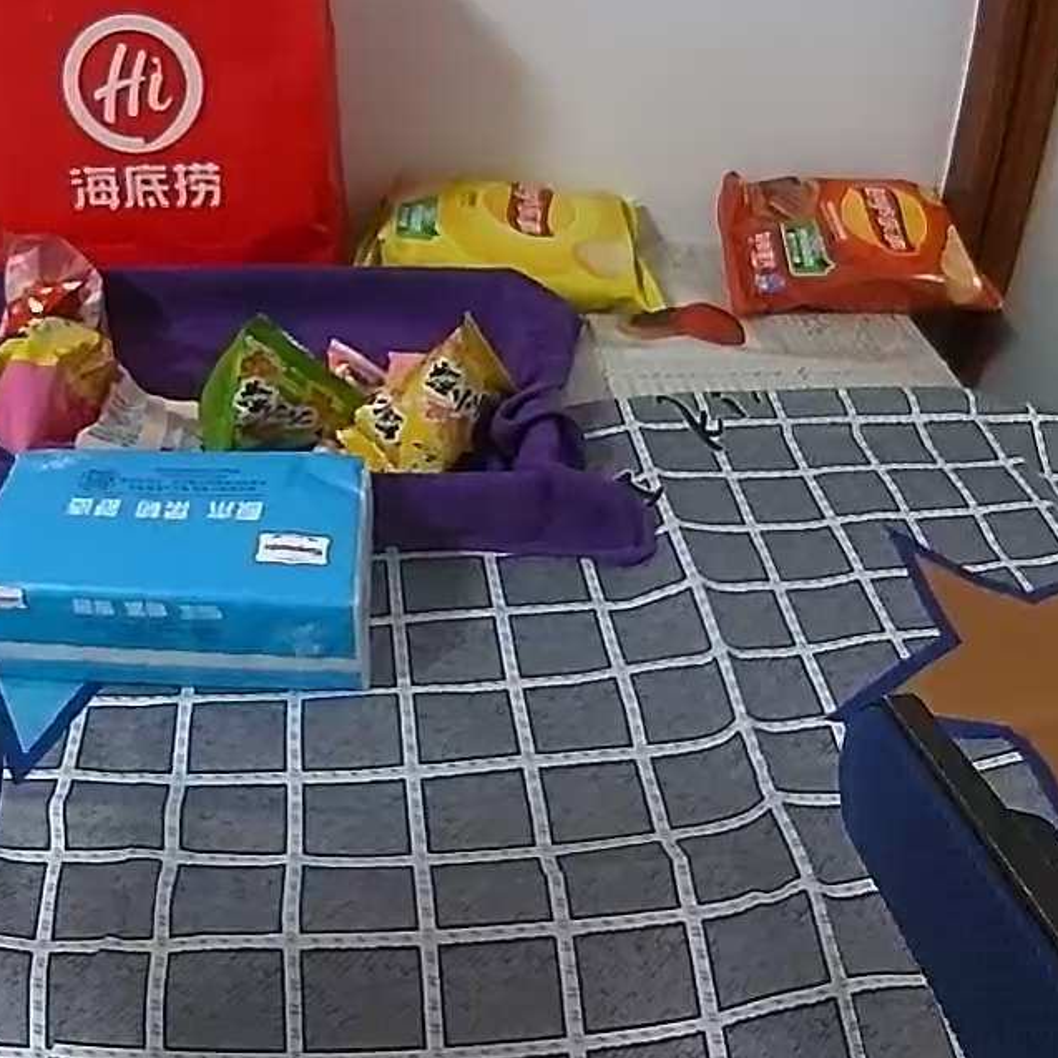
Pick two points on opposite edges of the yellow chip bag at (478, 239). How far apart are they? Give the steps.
Real span ≈ 17.6 cm
Edge pixels: (373, 228), (652, 259)
Span in the image = sqrt((652 - 373)^2 + (259 - 228)^2) = 281 px
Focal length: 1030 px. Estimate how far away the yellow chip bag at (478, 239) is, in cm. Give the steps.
Depth = focal length * real span / span in the image = 1030 * 17.6 / 281 = 64.5 cm
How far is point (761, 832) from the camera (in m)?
0.319
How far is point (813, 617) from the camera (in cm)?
40.8
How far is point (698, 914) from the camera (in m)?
0.293
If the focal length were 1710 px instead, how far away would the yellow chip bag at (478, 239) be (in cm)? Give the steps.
Depth = focal length * real span / span in the image = 1710 * 17.6 / 281 = 107.1 cm
